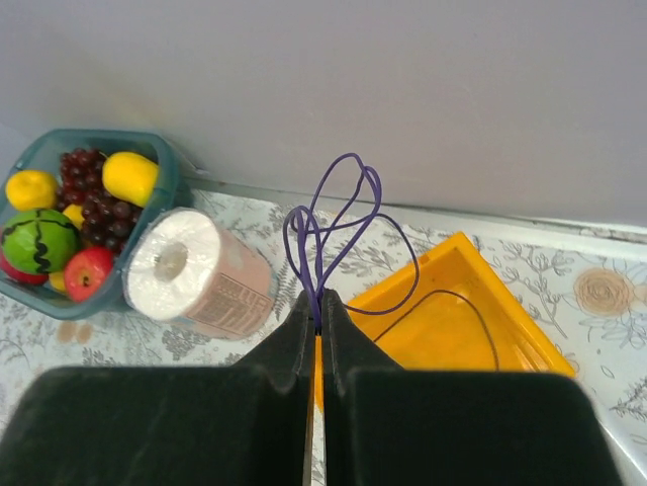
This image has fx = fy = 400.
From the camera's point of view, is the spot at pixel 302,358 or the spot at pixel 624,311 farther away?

spot at pixel 624,311

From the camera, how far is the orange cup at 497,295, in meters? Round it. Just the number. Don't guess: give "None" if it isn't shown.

None

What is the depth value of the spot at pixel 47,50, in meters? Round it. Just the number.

0.41

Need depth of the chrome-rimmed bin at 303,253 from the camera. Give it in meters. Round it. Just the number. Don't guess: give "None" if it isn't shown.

None

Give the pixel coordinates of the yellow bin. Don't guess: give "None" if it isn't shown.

456,324

